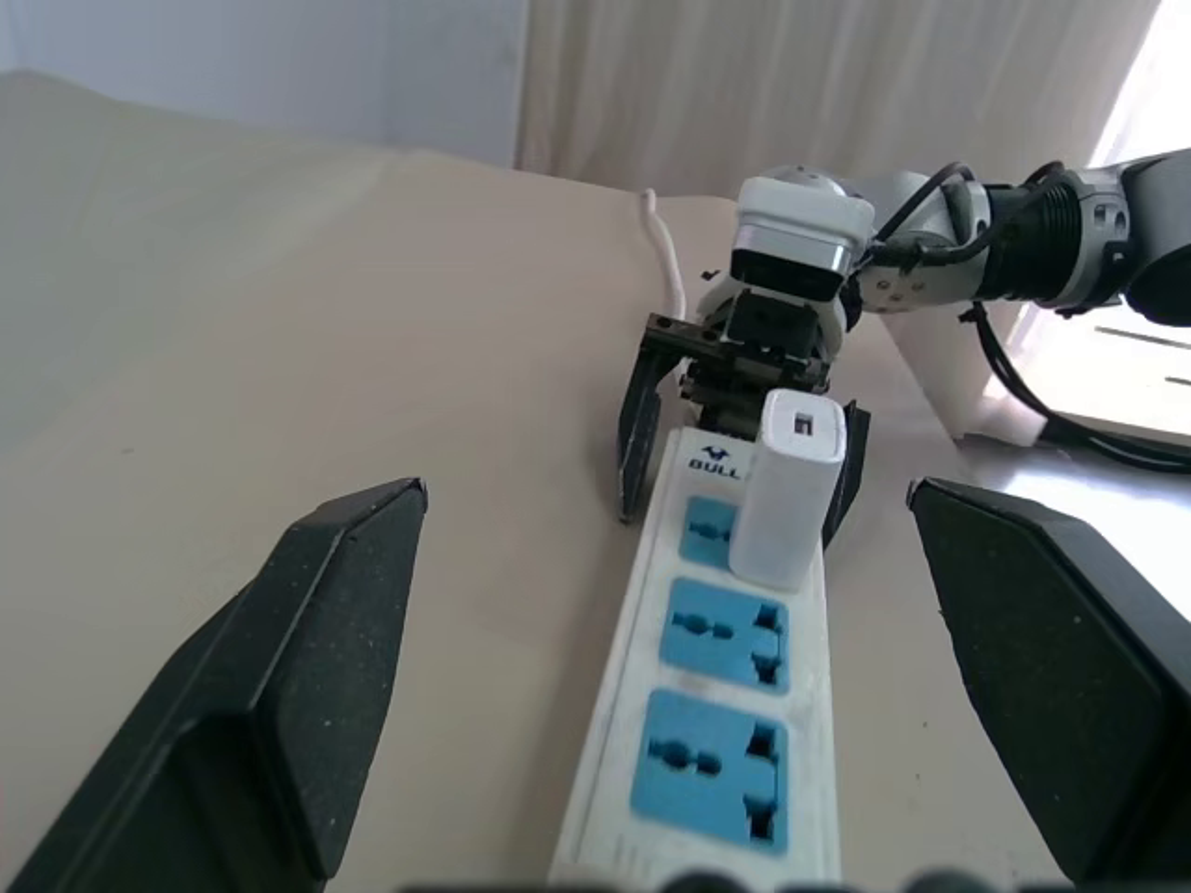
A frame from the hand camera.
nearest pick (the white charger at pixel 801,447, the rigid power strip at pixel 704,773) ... rigid power strip
